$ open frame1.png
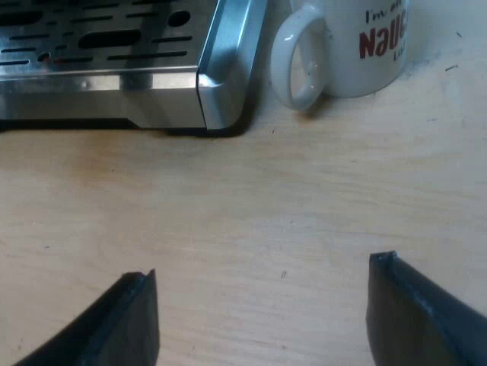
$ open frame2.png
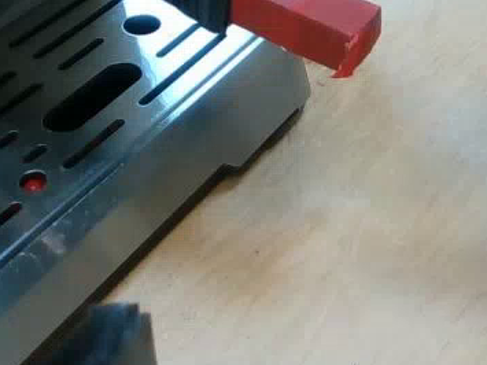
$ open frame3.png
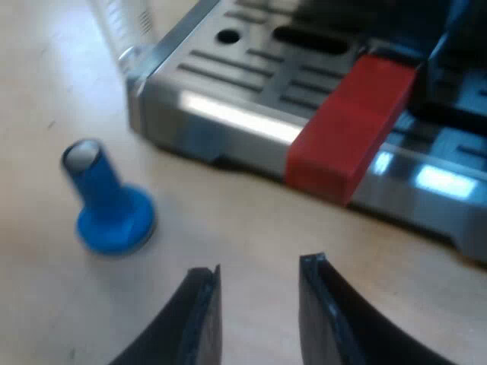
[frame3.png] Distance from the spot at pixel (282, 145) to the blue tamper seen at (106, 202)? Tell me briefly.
Looks like 4.4 in.
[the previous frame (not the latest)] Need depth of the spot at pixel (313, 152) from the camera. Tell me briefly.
Maybe 17.4 in.
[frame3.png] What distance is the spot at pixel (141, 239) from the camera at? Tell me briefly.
About 12.0 in.
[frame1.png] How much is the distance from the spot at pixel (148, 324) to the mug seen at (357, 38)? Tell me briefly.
Just about 10.4 in.
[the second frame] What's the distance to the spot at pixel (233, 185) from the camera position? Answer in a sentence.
I'd estimate 16.7 in.
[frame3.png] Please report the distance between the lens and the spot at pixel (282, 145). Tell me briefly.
11.2 in.
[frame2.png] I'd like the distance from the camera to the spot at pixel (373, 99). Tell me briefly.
Maybe 18.7 in.
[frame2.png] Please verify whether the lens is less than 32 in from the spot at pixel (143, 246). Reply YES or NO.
YES
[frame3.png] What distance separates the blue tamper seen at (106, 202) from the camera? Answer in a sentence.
The camera is 11.2 in from the blue tamper seen at (106, 202).
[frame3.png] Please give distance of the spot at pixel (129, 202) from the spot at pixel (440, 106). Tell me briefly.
Around 7.9 in, point to point.
